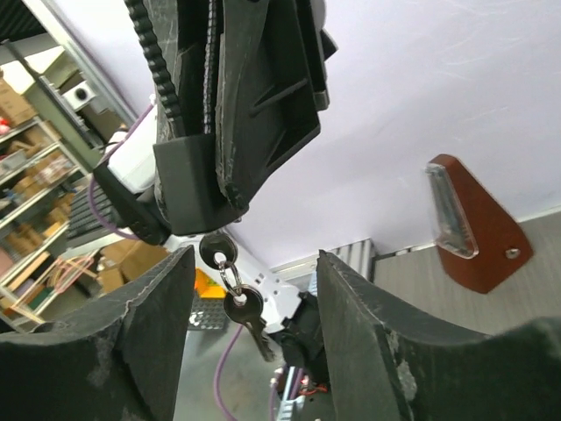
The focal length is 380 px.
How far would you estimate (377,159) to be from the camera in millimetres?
716

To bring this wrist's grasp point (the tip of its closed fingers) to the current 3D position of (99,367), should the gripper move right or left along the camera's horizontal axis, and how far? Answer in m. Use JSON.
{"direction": "left", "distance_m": 0.017}

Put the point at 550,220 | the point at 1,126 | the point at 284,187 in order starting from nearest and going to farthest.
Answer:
the point at 550,220, the point at 284,187, the point at 1,126

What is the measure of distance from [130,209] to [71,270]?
3734 mm

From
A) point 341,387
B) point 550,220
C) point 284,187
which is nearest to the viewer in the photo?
point 341,387

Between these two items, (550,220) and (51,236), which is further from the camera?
(51,236)

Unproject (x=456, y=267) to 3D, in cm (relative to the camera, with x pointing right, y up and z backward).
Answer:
(26.6, -8.7, -58.8)

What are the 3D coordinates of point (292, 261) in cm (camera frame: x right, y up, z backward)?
(2.8, -12.3, -91.8)

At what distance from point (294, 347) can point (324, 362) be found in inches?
2.60

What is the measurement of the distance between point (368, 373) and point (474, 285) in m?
0.573

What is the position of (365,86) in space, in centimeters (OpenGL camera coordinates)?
(14.2, 20.9, -64.6)

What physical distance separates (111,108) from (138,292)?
2.530 feet

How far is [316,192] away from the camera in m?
0.794

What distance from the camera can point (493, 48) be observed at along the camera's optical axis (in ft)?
1.870

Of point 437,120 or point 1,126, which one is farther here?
point 1,126

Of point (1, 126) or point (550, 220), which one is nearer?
point (550, 220)

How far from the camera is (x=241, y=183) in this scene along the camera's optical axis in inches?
4.79

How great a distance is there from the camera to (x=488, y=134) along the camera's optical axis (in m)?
0.643

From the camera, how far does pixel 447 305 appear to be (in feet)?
1.923

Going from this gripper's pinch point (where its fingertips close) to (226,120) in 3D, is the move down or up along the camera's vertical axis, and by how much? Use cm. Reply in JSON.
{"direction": "up", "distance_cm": 4.6}

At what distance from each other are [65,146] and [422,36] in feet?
13.932

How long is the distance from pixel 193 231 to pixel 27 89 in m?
4.763

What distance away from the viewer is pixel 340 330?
3.78 inches

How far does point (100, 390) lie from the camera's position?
0.059m

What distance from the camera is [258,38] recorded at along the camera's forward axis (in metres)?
0.134

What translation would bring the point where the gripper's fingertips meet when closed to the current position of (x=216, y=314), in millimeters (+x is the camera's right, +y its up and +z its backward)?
(-136, -222, -717)

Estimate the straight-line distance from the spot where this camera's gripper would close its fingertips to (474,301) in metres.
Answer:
0.526
